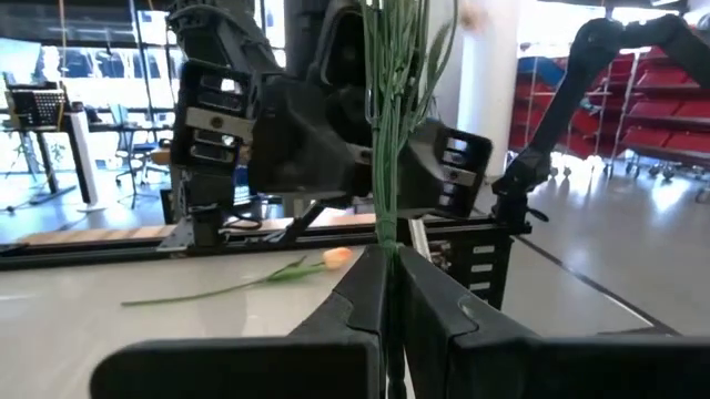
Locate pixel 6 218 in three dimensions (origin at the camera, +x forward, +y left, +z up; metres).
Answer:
(3.176, 3.146, -0.141)

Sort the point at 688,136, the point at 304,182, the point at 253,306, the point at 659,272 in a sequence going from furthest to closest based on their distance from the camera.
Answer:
the point at 688,136
the point at 659,272
the point at 253,306
the point at 304,182

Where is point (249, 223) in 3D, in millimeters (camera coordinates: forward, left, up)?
(728, 222, -41)

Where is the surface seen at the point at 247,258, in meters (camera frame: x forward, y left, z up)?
(0.634, 0.195, -0.098)

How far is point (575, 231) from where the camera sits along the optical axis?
3179mm

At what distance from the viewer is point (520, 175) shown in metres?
0.718

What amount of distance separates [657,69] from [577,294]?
3.772m

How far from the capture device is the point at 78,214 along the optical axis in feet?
10.904

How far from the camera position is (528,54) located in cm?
440.7

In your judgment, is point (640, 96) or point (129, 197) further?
point (640, 96)

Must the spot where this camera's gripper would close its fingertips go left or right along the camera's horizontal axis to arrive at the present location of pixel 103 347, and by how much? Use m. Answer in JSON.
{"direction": "left", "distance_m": 0.304}

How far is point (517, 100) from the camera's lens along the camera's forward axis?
183.95 inches

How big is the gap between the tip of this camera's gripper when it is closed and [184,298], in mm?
491

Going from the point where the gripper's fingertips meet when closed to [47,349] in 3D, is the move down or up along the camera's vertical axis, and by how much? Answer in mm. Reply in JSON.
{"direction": "down", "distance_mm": 148}

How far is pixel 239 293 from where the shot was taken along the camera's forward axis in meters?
0.524

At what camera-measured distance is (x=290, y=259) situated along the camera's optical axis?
2.067 ft

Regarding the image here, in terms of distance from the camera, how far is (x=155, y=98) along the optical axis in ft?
12.144

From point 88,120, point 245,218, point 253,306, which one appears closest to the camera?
point 253,306

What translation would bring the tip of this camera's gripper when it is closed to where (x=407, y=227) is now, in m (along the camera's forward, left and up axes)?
(0.575, -0.084, -0.028)

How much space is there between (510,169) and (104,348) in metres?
0.722

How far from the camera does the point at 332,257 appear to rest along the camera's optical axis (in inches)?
23.36

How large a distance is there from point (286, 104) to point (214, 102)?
3.8 centimetres

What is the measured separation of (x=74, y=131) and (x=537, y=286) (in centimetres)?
415.4

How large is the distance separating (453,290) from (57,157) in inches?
190.62

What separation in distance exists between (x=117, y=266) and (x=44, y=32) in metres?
4.173

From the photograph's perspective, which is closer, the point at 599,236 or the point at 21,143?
the point at 599,236

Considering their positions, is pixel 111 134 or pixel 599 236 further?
pixel 111 134
